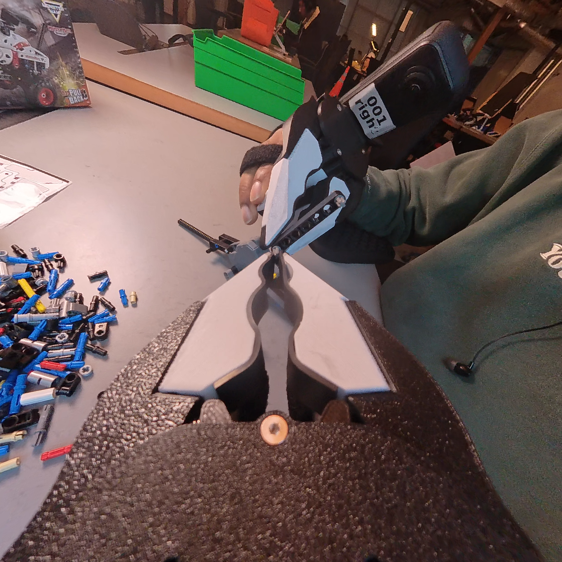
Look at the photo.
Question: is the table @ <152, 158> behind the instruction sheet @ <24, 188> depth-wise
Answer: Yes.

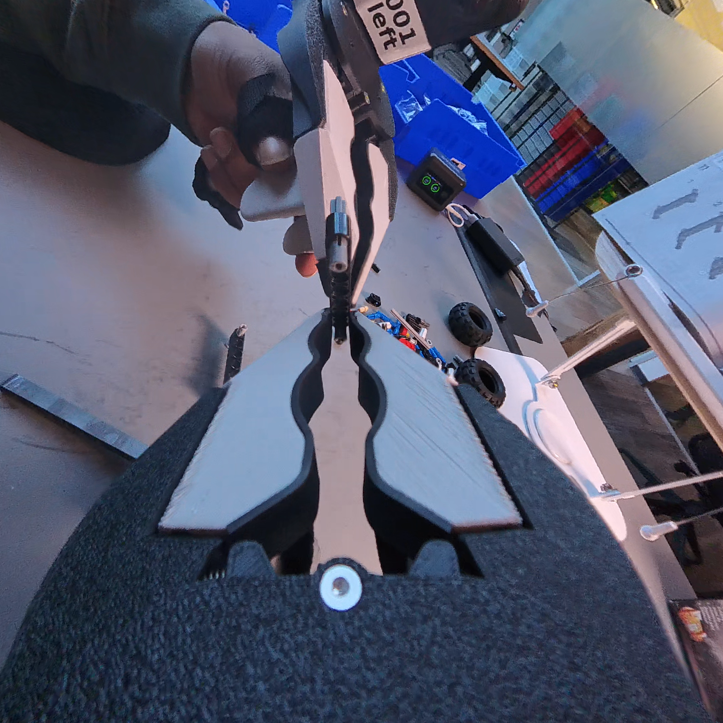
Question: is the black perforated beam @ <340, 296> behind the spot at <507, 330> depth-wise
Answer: No.

